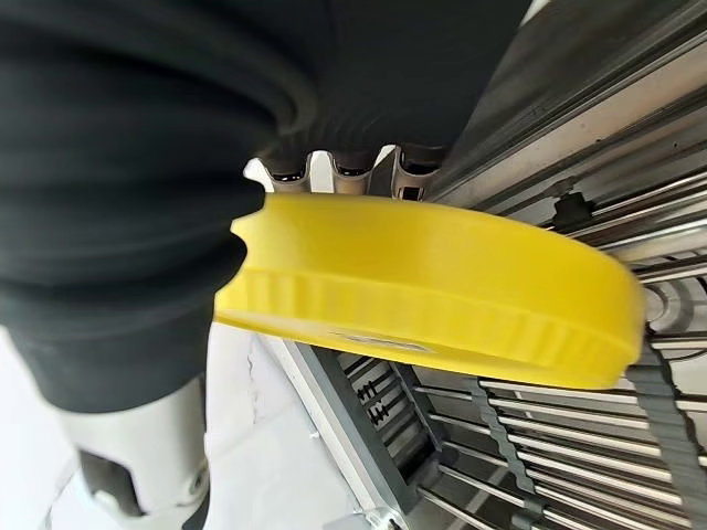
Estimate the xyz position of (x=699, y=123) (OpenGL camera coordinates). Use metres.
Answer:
(0.136, 0.060, -0.128)

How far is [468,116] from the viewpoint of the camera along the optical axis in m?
0.088

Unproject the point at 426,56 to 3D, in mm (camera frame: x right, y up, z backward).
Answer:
(18, 45, -69)

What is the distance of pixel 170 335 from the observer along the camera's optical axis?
69 mm

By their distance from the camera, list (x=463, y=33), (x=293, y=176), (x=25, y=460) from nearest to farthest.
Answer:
(x=463, y=33) → (x=293, y=176) → (x=25, y=460)

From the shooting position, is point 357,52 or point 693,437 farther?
point 693,437

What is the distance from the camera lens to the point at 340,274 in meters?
0.106

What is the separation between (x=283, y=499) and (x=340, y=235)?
18.91 inches

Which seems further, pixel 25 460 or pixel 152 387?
pixel 25 460

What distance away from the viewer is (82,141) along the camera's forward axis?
46 millimetres

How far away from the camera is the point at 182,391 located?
0.078 metres

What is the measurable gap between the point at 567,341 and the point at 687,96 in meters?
0.105

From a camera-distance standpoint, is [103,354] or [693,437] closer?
[103,354]

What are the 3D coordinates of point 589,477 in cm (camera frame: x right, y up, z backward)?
(18.8, -14.5, -26.0)

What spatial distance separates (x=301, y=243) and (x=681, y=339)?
7.62 inches

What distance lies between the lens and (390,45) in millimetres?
66

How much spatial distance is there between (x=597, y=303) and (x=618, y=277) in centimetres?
1.9

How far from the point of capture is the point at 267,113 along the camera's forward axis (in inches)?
2.49

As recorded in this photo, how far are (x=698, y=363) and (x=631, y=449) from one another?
3.41 inches

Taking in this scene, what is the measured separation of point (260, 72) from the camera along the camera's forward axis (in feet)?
0.183

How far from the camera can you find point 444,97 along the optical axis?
81 millimetres

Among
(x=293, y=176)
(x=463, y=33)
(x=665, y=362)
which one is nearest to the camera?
(x=463, y=33)

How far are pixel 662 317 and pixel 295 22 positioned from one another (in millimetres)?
214
